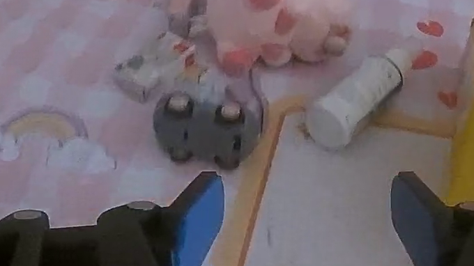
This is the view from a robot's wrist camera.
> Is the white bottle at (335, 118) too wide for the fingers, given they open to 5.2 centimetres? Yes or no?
no
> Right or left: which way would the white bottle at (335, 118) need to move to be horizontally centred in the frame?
left
